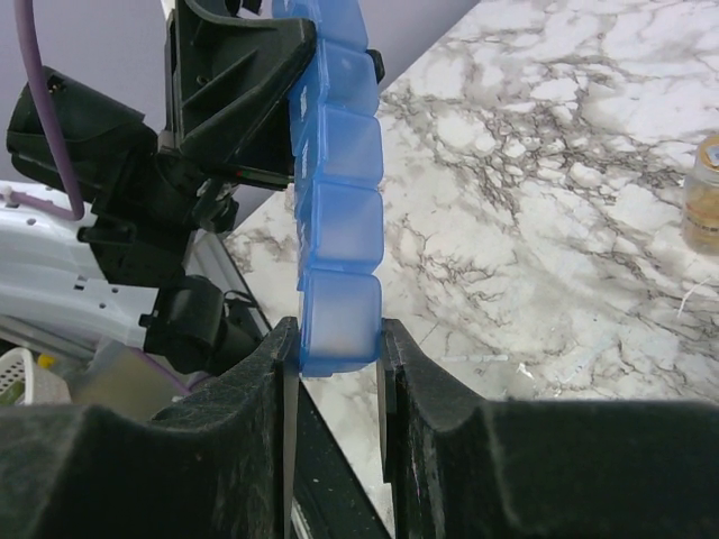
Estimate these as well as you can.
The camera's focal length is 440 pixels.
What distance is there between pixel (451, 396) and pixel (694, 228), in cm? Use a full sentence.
A string stretched from pixel (451, 396) to pixel (694, 228) would measure 35.7 centimeters.
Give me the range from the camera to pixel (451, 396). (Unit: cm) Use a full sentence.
Pixel (451, 396) lies at roughly 8.1 centimeters from the camera.
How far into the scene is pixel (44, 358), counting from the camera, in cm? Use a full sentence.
The distance between the lens and pixel (44, 358) is 69.7 centimeters.
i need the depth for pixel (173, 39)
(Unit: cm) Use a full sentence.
The distance between the lens and pixel (173, 39) is 22.9 centimeters.
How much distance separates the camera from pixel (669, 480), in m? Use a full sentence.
Pixel (669, 480) lies at roughly 0.032 meters from the camera.
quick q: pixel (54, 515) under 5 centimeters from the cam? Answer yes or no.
Yes.
